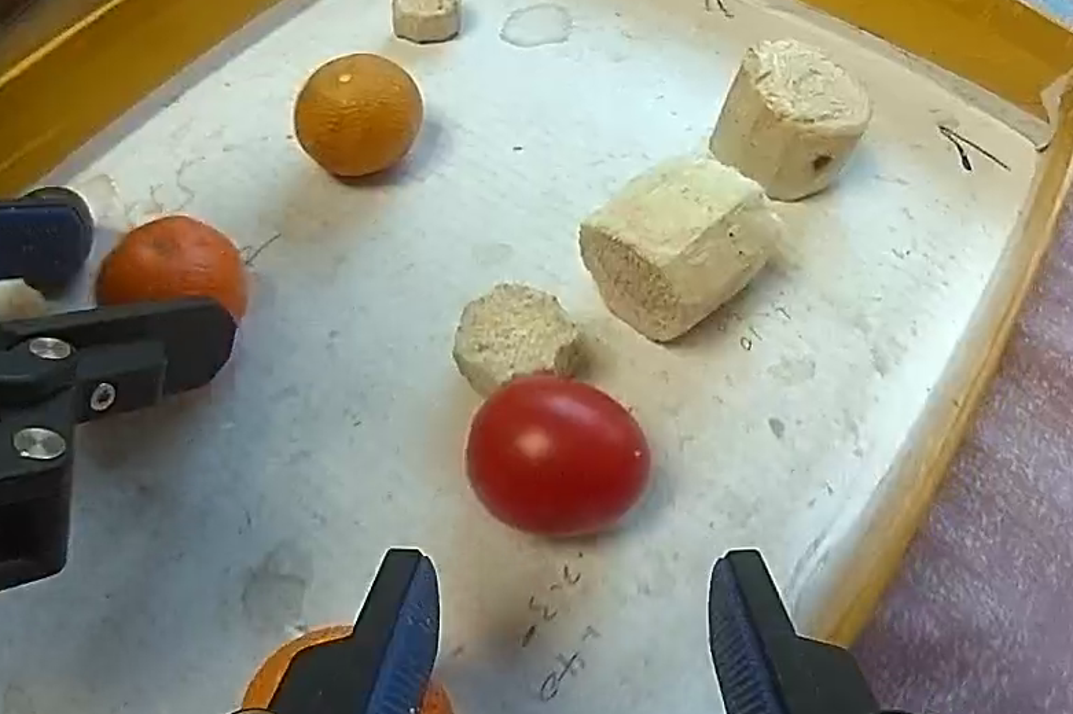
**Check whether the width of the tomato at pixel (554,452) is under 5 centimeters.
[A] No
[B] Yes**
B

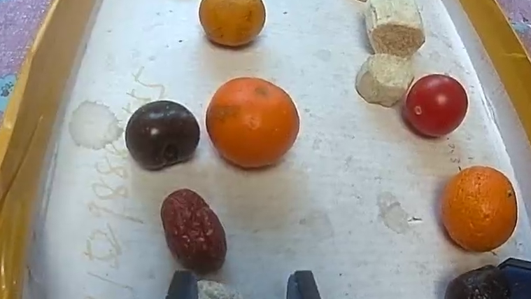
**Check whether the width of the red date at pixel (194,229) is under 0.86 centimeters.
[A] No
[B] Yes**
A

